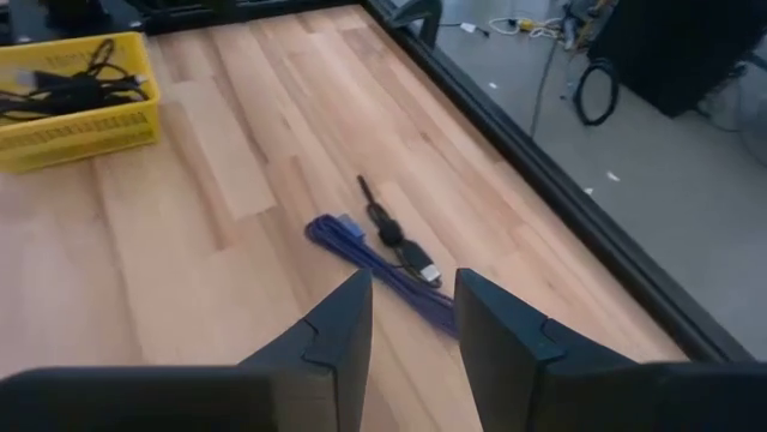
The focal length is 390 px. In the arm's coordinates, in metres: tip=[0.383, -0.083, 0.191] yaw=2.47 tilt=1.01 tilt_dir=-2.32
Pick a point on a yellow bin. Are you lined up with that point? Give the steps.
Yellow bin: at (54, 139)
Going straight down, the gripper lands at: (359, 417)
Error right in the image ≈ -0.273 m
Error up in the image ≈ 0.200 m
Image right, in the arm's axes = (cos(yaw), sin(yaw)) = (cos(2.47), sin(2.47)) = (-0.783, 0.622)
Image up, in the arm's axes = (-sin(yaw), cos(yaw)) = (-0.622, -0.783)
Move = error right · image right + error up · image up = -0.273 · (-0.783, 0.622) + 0.200 · (-0.622, -0.783) = (0.089, -0.326) m
New position = tip + move = (0.383, -0.083) + (0.089, -0.326) = (0.472, -0.409) m
Length of the move = √(0.089² + (-0.326)²) = 0.338 m
Lined up (within 0.02 m)? 0.338 ≥ 0.02, so no
